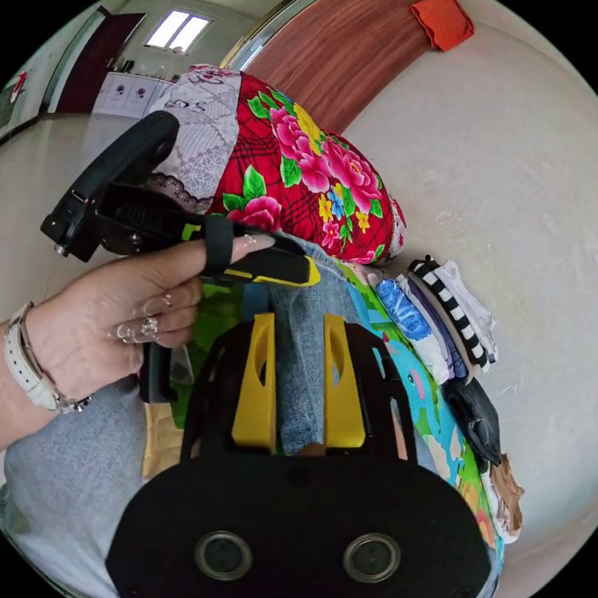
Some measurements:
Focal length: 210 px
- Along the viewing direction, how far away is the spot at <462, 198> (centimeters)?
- 84.1 cm.
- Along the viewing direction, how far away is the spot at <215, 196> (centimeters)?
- 35.6 cm.
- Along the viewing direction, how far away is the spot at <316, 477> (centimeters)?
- 4.0 cm.
